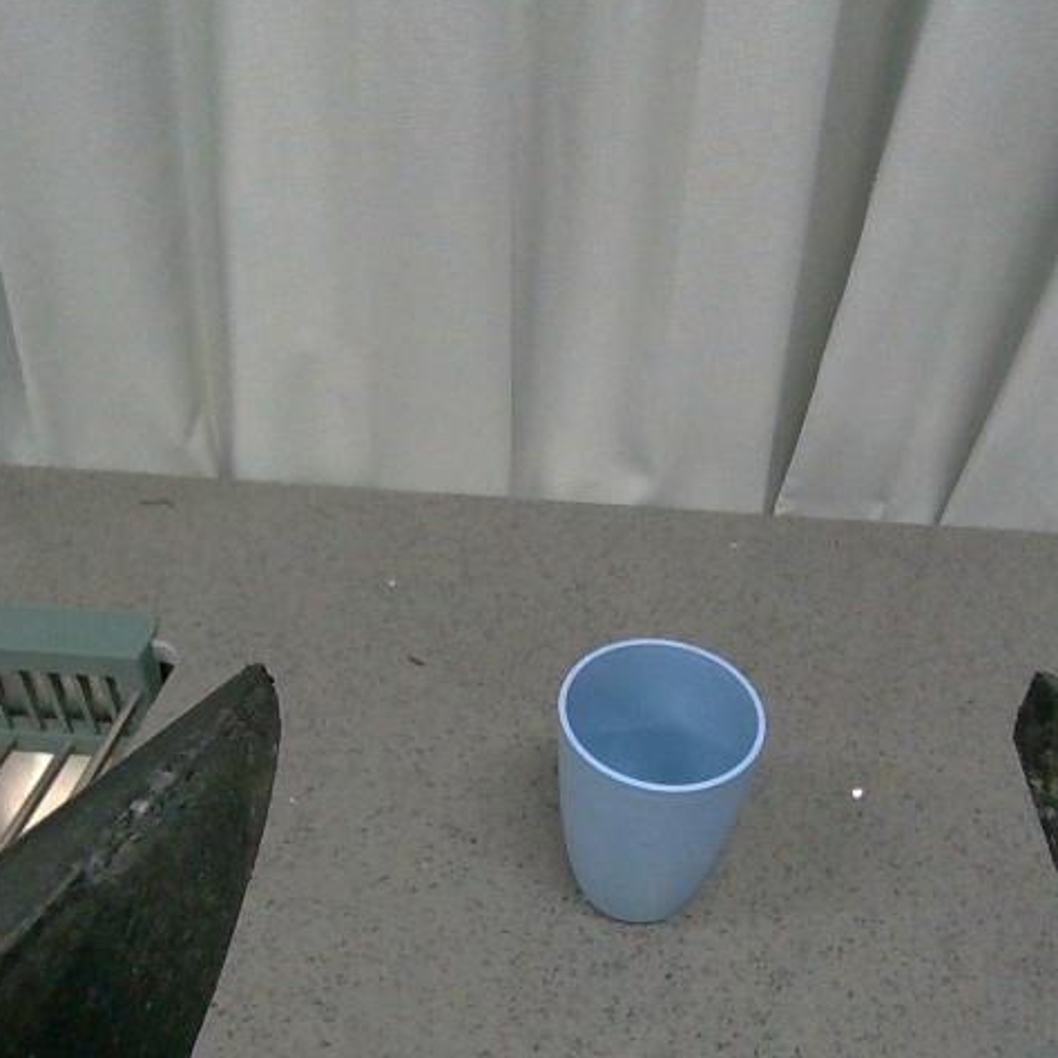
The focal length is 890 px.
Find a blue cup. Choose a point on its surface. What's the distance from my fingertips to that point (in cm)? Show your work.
Where the fingertips would meet: pixel (635, 724), depth ≈ 10.2 cm
Blue cup: pixel (664, 722), depth ≈ 39.2 cm
Forward = object depth - fingertip depth = 39.2 - 10.2 = 29.0 cm
Right of the fingertips ≈ 3.8 cm
Down from the fingertips ≈ 6.0 cm
Straight-line distance = √(forward² + right² + down²) = √(29.0² + 3.8² + 6.0²) = 29.9 cm
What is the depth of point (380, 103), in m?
0.510
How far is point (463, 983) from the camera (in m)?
0.355
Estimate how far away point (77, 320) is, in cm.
59.4
